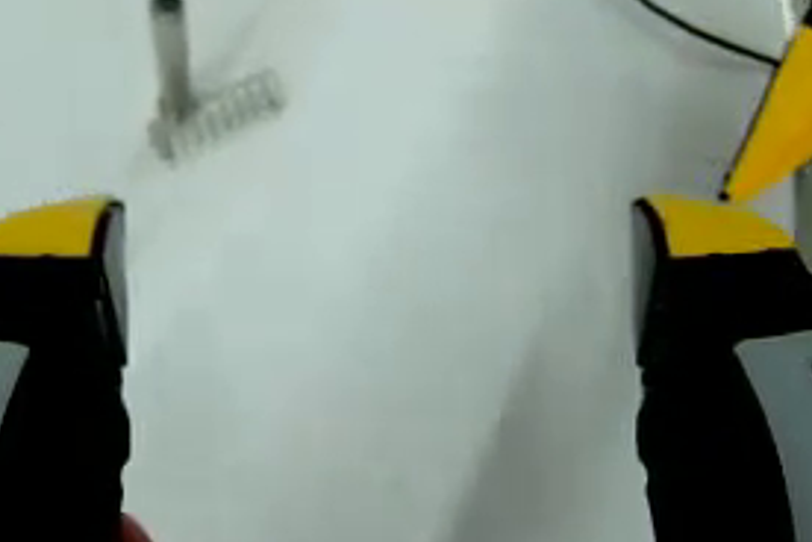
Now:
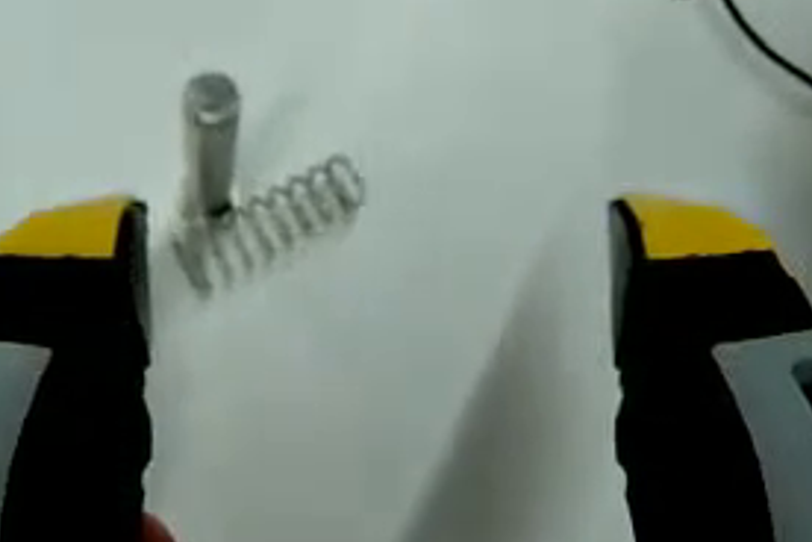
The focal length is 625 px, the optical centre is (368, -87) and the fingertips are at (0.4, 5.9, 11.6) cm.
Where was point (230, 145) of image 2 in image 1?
[185, 39]
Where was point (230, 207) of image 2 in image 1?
[193, 103]
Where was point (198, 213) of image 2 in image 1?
[168, 112]
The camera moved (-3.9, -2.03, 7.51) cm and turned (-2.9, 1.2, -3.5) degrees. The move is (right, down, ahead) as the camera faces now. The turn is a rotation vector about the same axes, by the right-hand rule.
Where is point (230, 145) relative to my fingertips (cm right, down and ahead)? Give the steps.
In image 1: (185, 39)
Lens distortion: large, but it mostly cancels out here
Without the rotation = (185, 39) rotated by (2.9, -1.2, 3.5) degrees = (166, -5)
Disparity in y = -5 - 145 = -150 px
Pixels from centre = -5 - (-87) = 82 px
Depth = (focal length × move down - pixels from centre × move ahead) / disparity = (625 × (-2.03) - 82 × 7.51) / (-150) = (-1268.75 - 615.82) / (-150) = -1884.57 / (-150) = 12.6 cm
Right of the camera ≈ -3.0 cm
Down from the camera ≈ 5.0 cm
Offset = (right, down, depth) - fingertips = (-3.0, 5.0, 12.6) - (0.4, 5.9, 11.6) = (-3.4, -0.9, 1.0) cm
Between the fingers? maybe
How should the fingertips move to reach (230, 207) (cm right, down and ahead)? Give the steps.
In image 1: (193, 103)
Lens distortion: too large to triangulate
Depth ≈ 14.7 cm
Right of the camera ≈ -3.6 cm
Down from the camera ≈ 7.6 cm
Offset = (right, down, depth) - fingertips = (-3.6, 7.6, 14.7) - (0.4, 5.9, 11.6) = (-4.0, 1.7, 3.1) cm
Between the fingers? no
